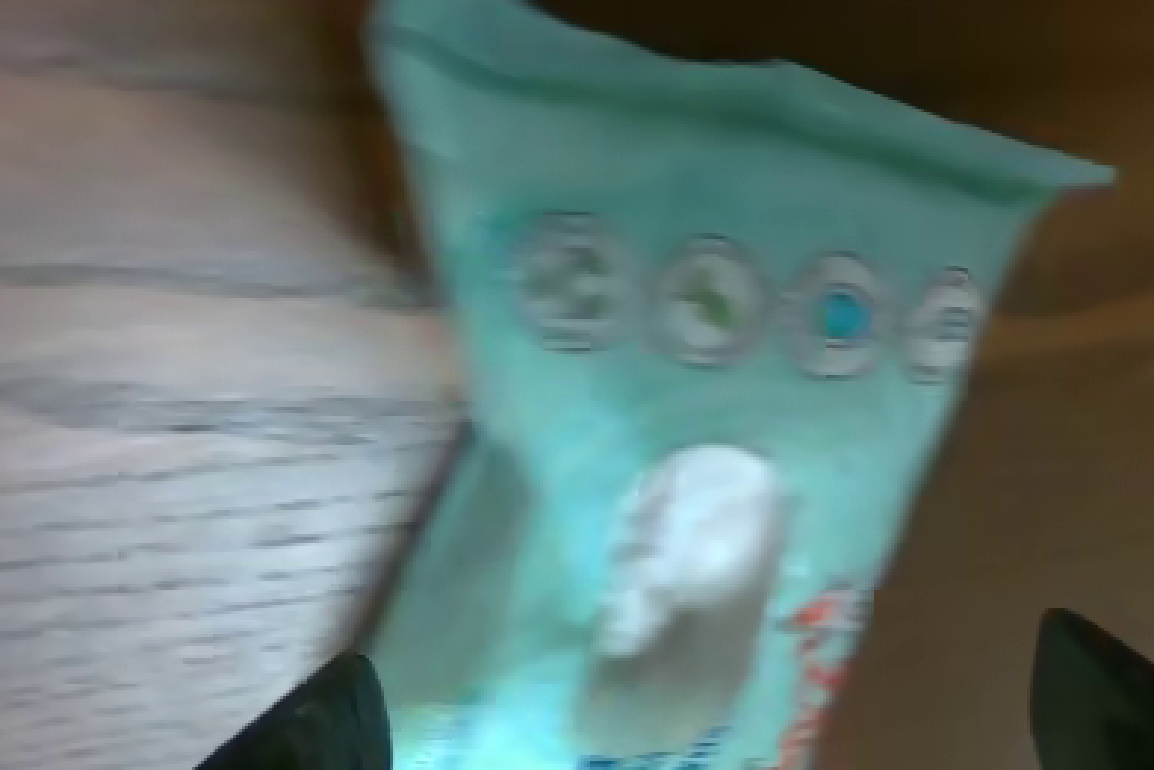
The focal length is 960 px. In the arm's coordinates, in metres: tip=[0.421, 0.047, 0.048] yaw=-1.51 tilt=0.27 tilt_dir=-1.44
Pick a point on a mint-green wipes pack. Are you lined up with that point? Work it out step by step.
Mint-green wipes pack: pixel (686, 485)
Spot straight below the gripper: (633, 602)
Offset right in the picture ≈ 0.006 m
Offset up in the picture ≈ 0.015 m
Picture right, in the arm's axes = (cos(yaw), sin(yaw)) = (cos(-1.51), sin(-1.51)) = (0.061, -0.998)
Picture up, in the arm's axes = (-sin(yaw), cos(yaw)) = (0.998, 0.061)
Move = offset right * picture right + offset up * picture up = 0.006 * (0.061, -0.998) + 0.015 * (0.998, 0.061) = (0.015, -0.005) m
Goal = tip + move = (0.421, 0.047) + (0.015, -0.005) = (0.436, 0.042) m
Distance to move = sqrt(0.015^2 + (-0.005)^2) = 0.016 m
Lined up (within 0.02 m)? 0.016 < 0.02, so yes
